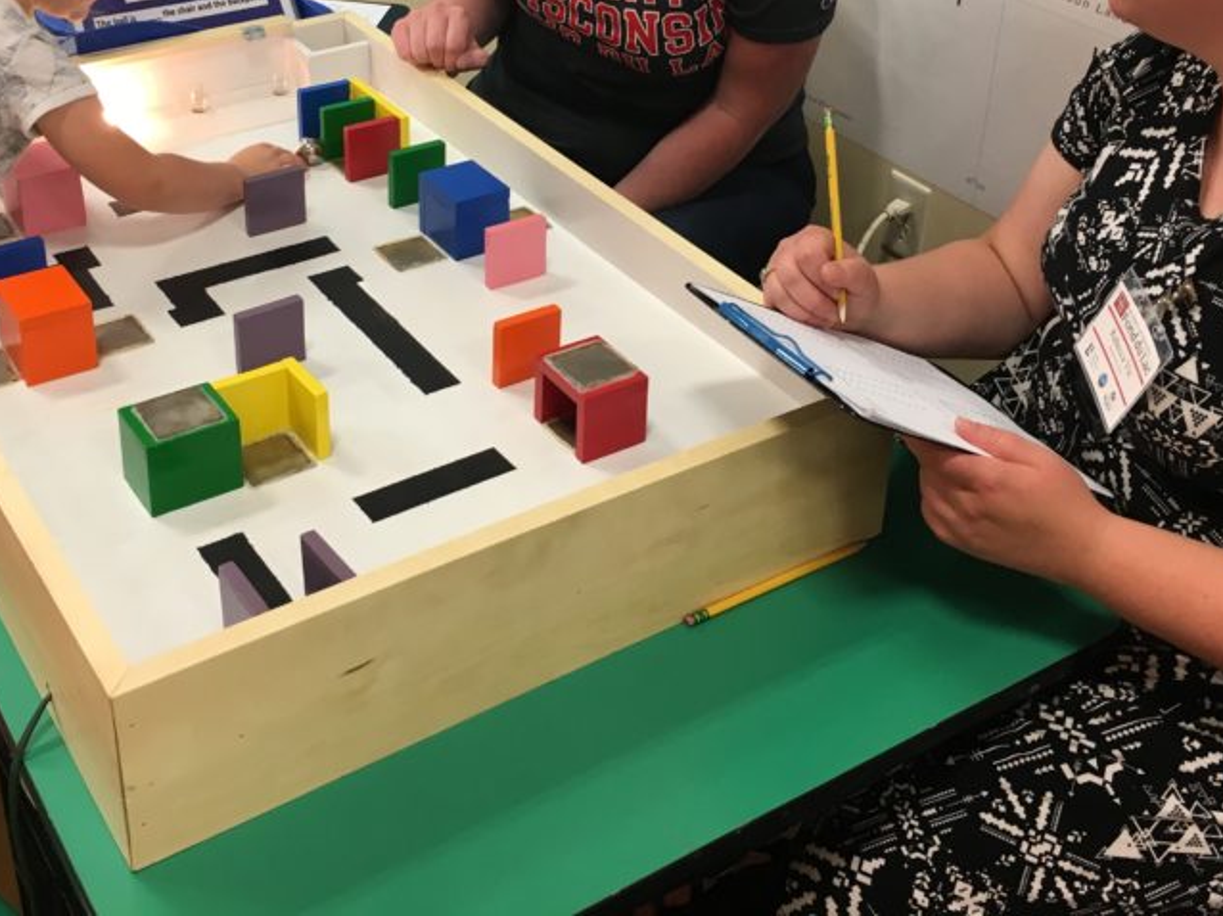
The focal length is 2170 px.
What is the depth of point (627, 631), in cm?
123.6
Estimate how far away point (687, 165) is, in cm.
186.5
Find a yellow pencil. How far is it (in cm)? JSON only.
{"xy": [836, 204], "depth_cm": 131.1}
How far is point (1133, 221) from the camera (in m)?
1.330
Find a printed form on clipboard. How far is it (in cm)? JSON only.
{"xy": [865, 372], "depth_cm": 128.8}
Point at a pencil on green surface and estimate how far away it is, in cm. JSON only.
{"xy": [769, 585], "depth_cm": 128.3}
